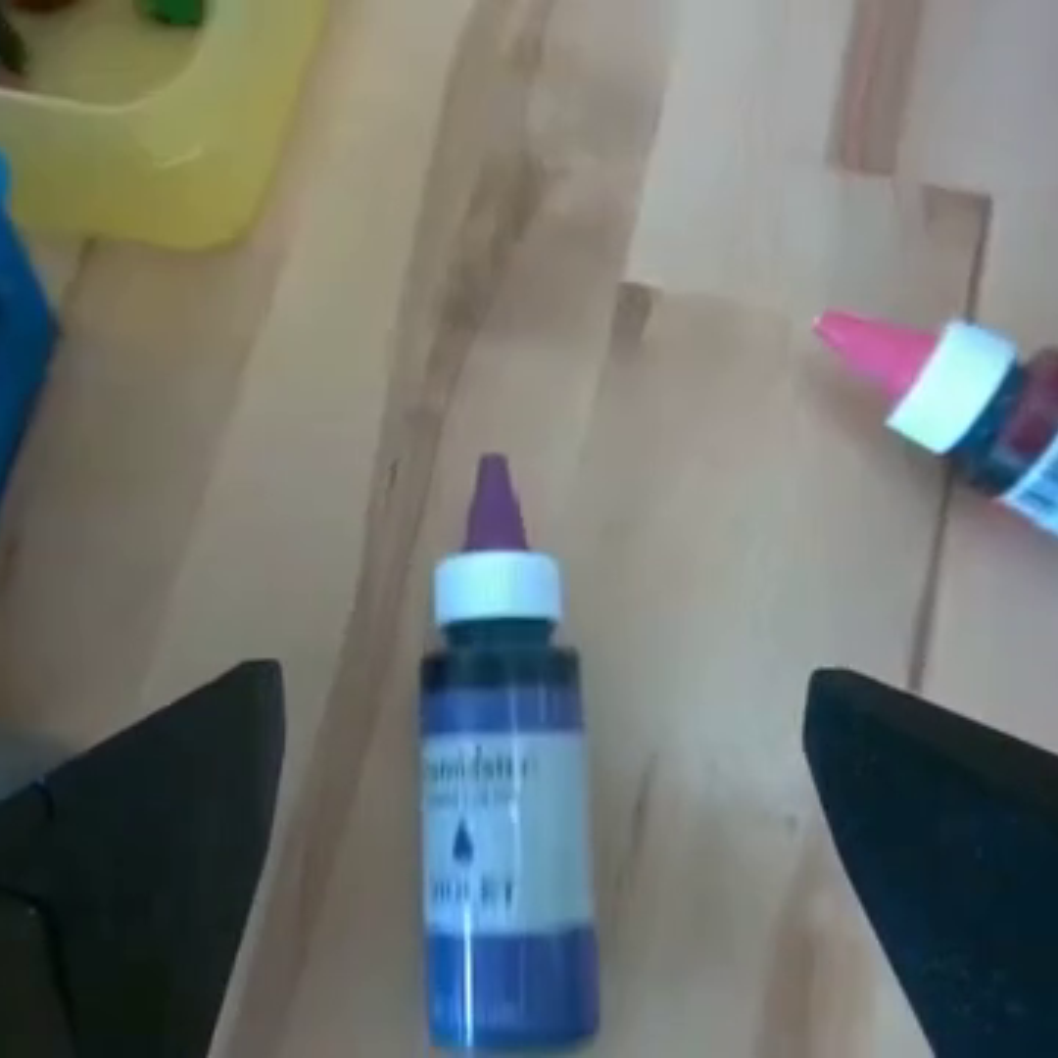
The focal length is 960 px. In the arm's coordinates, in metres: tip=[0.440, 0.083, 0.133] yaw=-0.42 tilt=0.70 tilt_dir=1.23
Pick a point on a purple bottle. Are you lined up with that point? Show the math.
Purple bottle: at (492, 794)
Going straight down, the gripper lands at: (544, 780)
Error right in the image ≈ -0.010 m
Error up in the image ≈ -0.004 m
Image right, in the arm's axes = (cos(yaw), sin(yaw)) = (cos(-0.42), sin(-0.42)) = (0.913, -0.408)
Image up, in the arm's axes = (-sin(yaw), cos(yaw)) = (0.408, 0.913)
Move = error right × image right + error up × image up = -0.010 × (0.913, -0.408) + (-0.004) × (0.408, 0.913) = (-0.011, 0.000) m
New position = tip + move = (0.440, 0.083) + (-0.011, 0.000) = (0.429, 0.083) m
Distance to move = √((-0.011)² + 0.000²) = 0.011 m
Lined up (within 0.02 m)? 0.011 < 0.02, so yes
